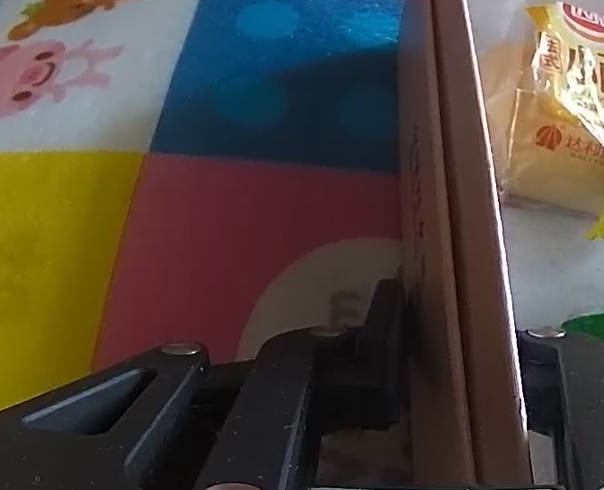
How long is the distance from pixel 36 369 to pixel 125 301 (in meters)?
0.030

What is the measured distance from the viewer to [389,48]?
22.7cm

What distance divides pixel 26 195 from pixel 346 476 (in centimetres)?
12.5

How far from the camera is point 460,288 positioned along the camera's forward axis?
0.342ft

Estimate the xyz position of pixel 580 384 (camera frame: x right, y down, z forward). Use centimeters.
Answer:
(3.5, 1.9, 8.0)

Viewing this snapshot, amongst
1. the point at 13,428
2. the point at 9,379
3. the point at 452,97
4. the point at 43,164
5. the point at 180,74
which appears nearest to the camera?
the point at 13,428

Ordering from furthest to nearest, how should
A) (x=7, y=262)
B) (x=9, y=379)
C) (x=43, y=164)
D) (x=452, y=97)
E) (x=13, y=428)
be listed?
(x=43, y=164) → (x=7, y=262) → (x=9, y=379) → (x=452, y=97) → (x=13, y=428)

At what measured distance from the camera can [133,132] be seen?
0.205 meters

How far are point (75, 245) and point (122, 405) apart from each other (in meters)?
0.103

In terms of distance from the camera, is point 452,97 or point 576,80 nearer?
point 452,97

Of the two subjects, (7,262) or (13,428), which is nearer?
(13,428)

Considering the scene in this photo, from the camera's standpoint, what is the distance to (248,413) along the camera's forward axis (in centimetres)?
8.0

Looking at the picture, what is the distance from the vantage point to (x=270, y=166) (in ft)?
0.644

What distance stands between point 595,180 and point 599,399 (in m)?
0.112

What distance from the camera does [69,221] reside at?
0.185 metres

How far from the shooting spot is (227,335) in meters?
0.165

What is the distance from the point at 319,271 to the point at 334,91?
6.9 centimetres

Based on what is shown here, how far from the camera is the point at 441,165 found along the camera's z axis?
0.406 feet

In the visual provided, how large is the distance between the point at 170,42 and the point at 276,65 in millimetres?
43

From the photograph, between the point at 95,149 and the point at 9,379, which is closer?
the point at 9,379

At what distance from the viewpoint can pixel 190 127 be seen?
20.6cm

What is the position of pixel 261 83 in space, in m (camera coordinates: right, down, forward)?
(-0.014, -0.053, 0.218)

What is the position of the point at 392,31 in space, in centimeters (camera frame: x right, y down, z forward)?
(3.2, -7.7, 23.3)
